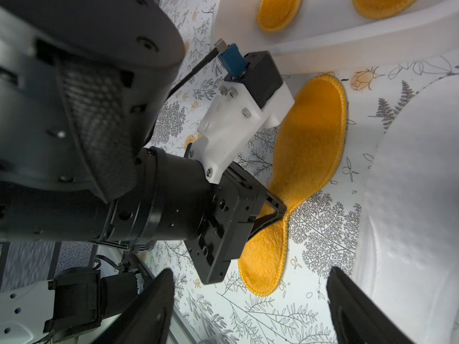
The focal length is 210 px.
What translation, sideways and vertical only, points the jaws at the fuzzy orange foot-shaped insole at pixel (312, 131) in m? Answer in JSON. Positive means right and down.

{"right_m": 0.063, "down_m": -0.021}

Would the fuzzy orange foot-shaped insole at pixel (312, 131) remain out ahead of the end effector after it moves 0.27m forward? Answer in JSON.

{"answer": false}

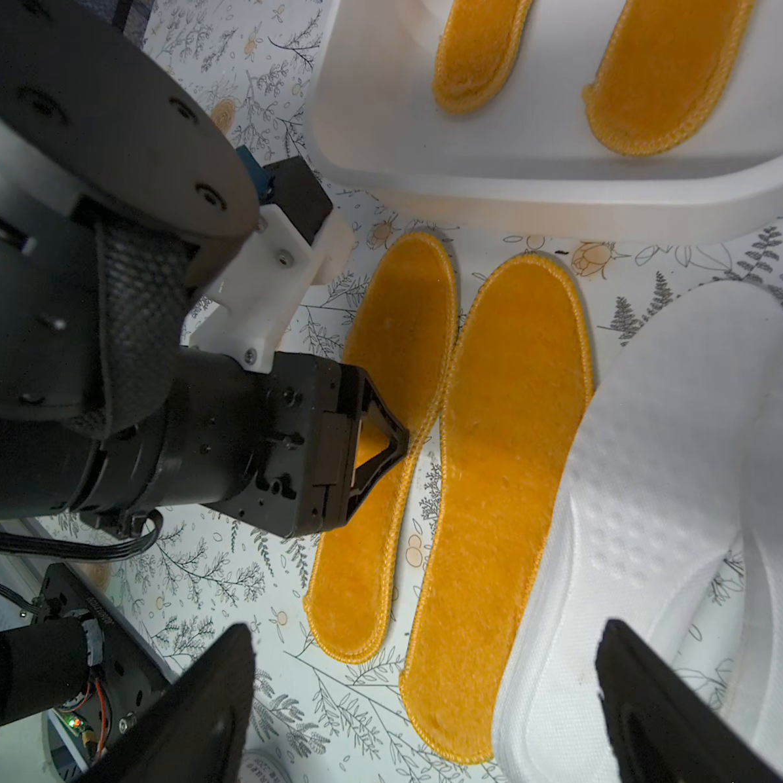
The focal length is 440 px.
What translation, sideways and vertical only, points the jaws at the inner orange insole at pixel (662, 77) in m? Answer in JSON. Use signs: + is right and down.

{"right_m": 0.114, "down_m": -0.122}

Would the white insole at pixel (645, 522) remain out ahead of the end effector after it moves 0.06m forward? Answer in JSON.

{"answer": true}

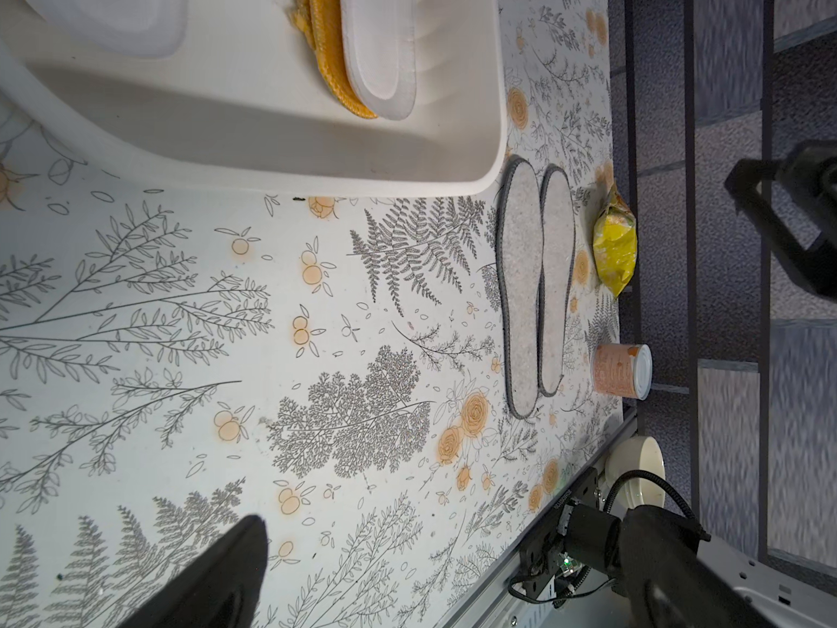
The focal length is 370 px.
Would the grey felt insole at pixel (518, 247) remain out ahead of the end effector after it moves 0.2m forward? Answer in JSON.

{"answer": true}

